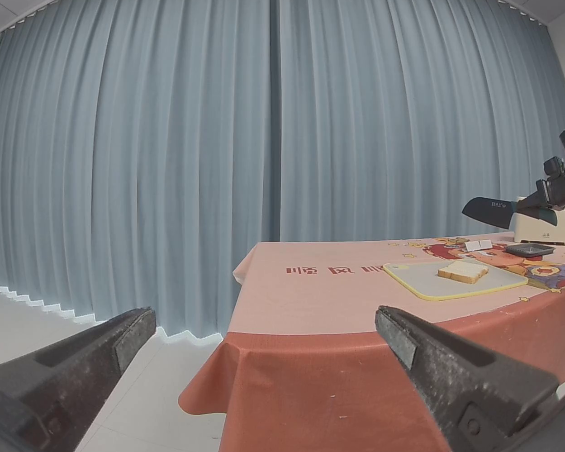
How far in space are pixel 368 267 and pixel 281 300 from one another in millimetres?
254

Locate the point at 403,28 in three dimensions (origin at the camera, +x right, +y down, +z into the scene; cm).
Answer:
(87.7, -131.1, 119.2)

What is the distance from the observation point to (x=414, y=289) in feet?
1.226

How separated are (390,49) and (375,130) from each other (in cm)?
59.3

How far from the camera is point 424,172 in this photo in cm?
132.6

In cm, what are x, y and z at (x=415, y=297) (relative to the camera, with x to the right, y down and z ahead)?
(21.1, 11.7, 35.0)

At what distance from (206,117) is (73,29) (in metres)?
1.536

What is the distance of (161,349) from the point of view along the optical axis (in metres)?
1.267

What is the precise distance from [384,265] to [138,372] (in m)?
1.332

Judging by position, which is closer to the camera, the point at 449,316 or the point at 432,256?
the point at 449,316

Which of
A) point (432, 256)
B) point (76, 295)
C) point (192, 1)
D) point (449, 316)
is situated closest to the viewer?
point (449, 316)

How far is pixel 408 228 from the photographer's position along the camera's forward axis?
4.424 feet

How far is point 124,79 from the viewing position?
1148 mm

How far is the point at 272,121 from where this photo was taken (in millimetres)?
1237

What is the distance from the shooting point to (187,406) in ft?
0.799

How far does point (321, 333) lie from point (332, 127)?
48.59 inches

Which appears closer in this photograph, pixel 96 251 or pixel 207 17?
pixel 207 17

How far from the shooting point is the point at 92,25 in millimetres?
1039

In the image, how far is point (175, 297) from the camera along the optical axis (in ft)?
4.529

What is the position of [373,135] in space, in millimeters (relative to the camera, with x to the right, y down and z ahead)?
(544, -512, 1280)

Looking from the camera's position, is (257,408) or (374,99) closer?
(257,408)

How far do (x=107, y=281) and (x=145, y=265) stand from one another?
13.38 inches

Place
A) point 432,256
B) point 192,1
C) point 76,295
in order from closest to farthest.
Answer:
1. point 432,256
2. point 192,1
3. point 76,295
